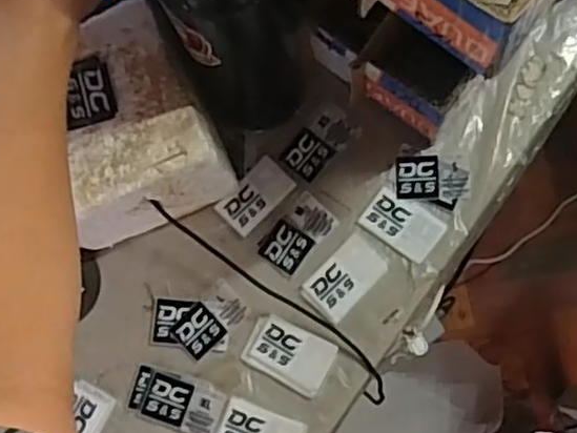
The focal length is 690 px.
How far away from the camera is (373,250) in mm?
583

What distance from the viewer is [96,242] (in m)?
0.603

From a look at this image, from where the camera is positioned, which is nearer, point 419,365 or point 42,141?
point 42,141

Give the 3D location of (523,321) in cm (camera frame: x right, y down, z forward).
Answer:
(43.0, 19.1, 122.1)

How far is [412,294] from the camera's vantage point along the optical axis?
0.572 meters

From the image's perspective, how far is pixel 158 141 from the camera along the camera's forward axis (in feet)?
1.672

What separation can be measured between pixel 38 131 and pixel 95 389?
0.290m

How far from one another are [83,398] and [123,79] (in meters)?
0.267

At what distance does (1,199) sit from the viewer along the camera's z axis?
1.113 feet

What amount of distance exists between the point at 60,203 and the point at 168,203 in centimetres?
20.4

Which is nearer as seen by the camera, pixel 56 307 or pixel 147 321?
pixel 56 307

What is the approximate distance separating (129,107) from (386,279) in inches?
9.52

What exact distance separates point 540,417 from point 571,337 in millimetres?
157

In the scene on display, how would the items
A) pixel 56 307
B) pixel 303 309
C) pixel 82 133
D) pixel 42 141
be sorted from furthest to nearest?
pixel 303 309 > pixel 82 133 > pixel 42 141 > pixel 56 307

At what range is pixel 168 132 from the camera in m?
0.510

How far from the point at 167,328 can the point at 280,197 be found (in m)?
0.148

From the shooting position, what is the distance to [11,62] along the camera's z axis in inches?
15.12

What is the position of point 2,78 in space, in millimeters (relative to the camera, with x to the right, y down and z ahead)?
(-146, -70, 377)

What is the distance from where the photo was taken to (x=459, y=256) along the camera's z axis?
0.588 metres

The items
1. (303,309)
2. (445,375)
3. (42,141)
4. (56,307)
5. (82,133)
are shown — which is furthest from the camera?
(445,375)

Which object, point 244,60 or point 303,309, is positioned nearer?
point 244,60

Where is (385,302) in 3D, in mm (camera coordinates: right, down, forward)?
(81, 72, 572)

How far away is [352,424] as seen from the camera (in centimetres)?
93.2
